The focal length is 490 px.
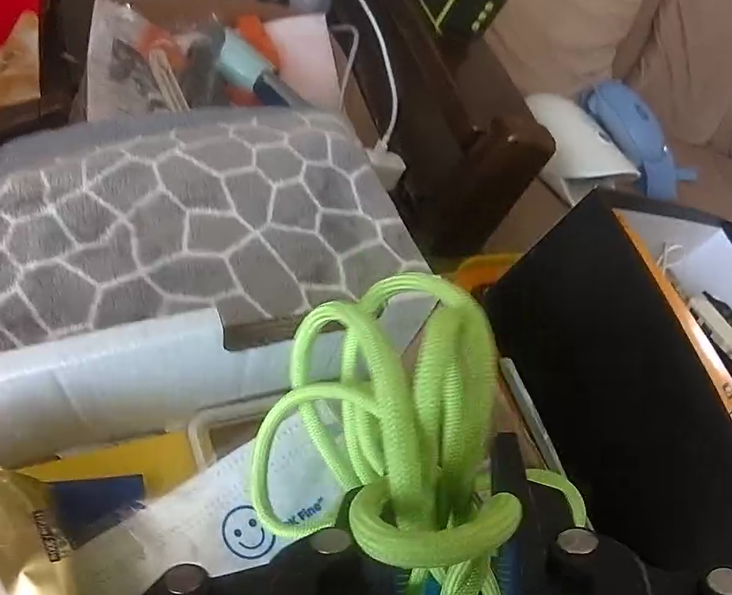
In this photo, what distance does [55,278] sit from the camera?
0.603 ft

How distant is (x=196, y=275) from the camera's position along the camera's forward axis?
0.693ft

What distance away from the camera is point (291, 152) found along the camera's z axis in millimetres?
273

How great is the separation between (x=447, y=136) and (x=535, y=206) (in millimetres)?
254

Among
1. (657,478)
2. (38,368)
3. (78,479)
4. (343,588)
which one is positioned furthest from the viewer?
(657,478)

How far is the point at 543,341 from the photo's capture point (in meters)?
0.282

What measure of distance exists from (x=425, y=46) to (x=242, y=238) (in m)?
0.371

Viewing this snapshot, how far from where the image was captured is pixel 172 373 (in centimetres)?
13.3

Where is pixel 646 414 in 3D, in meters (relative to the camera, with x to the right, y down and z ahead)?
(0.145, 0.061, 0.221)

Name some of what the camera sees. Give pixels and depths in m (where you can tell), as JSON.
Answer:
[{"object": "open cardboard box", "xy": [72, 359], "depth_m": 0.113}, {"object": "coiled lime-green braided cable", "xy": [412, 399]}]

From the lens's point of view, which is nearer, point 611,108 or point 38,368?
point 38,368

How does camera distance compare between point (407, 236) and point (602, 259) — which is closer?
point (602, 259)

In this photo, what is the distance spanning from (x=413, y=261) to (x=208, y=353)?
0.149 metres

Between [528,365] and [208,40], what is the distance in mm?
527

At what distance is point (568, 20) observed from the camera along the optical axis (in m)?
0.747

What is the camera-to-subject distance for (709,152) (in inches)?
50.68

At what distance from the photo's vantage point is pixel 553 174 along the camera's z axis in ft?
2.204

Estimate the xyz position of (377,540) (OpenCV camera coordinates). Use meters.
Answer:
(0.001, 0.041, 0.076)
